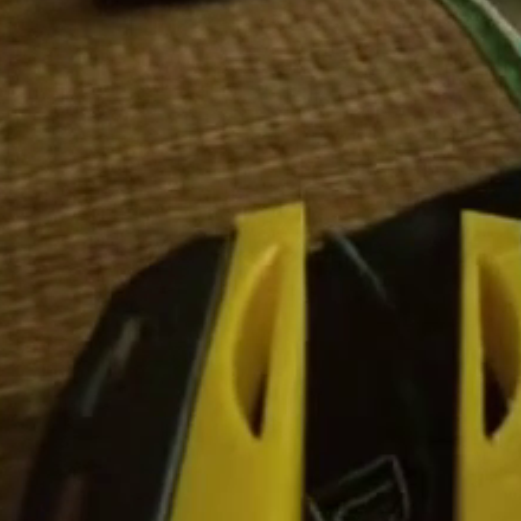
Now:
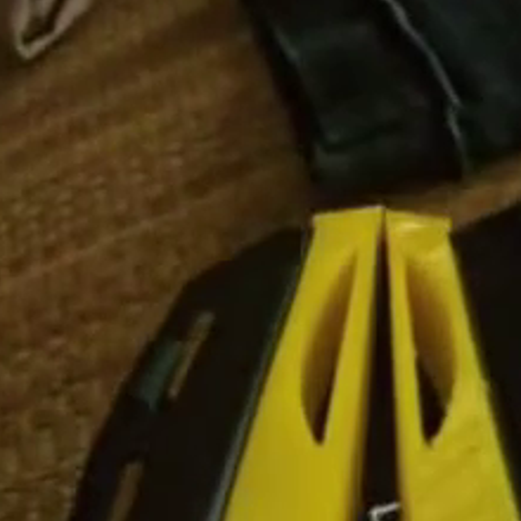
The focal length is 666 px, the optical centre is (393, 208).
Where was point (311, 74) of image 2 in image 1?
out of view
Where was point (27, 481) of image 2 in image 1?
out of view
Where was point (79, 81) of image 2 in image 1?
out of view
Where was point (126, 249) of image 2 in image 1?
out of view
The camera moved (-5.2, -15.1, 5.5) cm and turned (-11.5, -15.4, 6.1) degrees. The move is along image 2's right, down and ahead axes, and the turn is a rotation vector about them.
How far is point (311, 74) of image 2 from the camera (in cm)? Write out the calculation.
Same point in image 1: out of view, so can't triangulate
Depth ≈ 27.7 cm
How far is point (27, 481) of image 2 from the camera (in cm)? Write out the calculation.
Same point in image 1: out of view, so can't triangulate
Depth ≈ 23.4 cm
